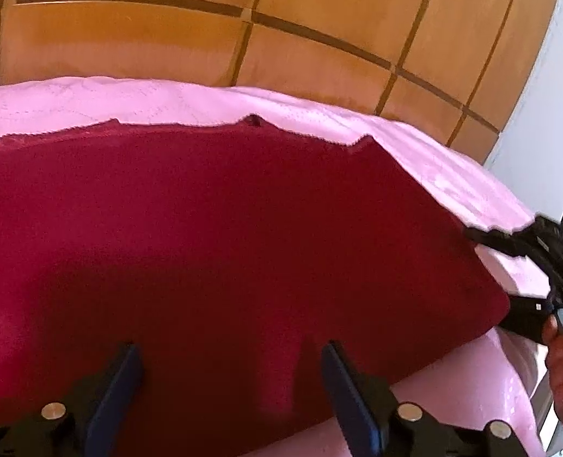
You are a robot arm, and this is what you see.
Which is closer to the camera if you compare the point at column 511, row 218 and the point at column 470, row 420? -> point at column 470, row 420
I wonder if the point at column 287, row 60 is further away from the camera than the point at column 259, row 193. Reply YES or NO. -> YES
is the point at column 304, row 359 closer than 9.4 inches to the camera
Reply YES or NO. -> YES
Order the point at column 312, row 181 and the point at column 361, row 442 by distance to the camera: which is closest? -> point at column 361, row 442
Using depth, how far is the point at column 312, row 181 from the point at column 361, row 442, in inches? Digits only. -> 8.1
